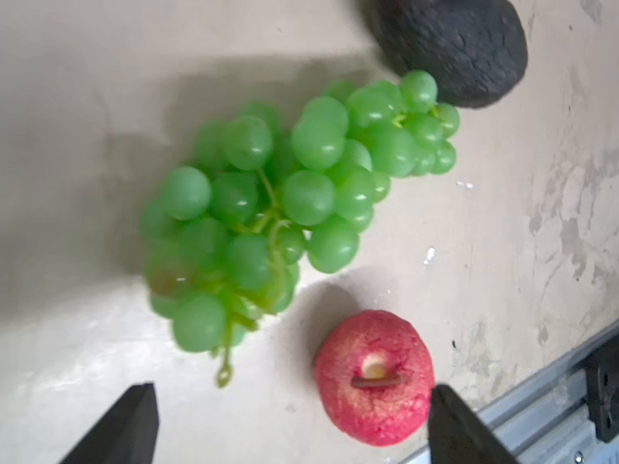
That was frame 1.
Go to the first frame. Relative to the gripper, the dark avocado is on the right.
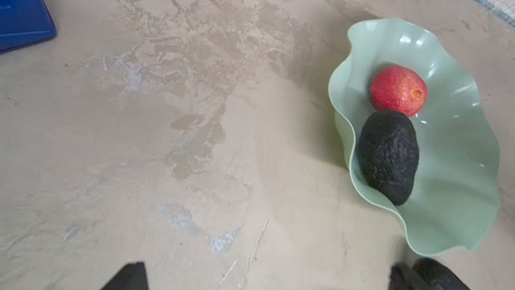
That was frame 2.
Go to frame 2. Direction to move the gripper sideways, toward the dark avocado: right.
